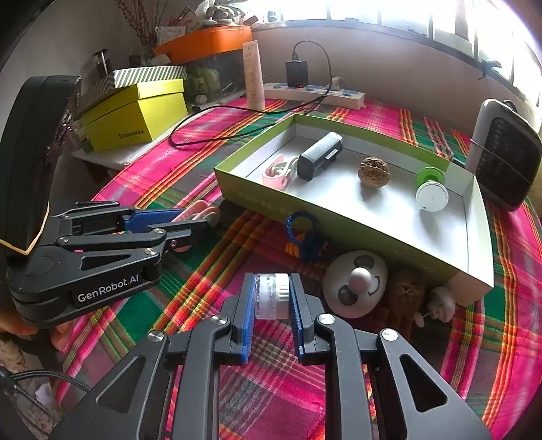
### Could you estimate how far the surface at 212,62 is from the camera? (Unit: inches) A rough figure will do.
Looks like 16 in.

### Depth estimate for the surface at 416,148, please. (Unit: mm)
Depth: 174 mm.

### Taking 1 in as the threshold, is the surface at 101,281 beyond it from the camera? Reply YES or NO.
YES

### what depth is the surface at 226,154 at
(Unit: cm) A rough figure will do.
The depth is 25 cm.

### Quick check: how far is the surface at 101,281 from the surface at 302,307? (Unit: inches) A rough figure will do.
3 in

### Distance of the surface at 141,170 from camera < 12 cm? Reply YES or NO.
NO

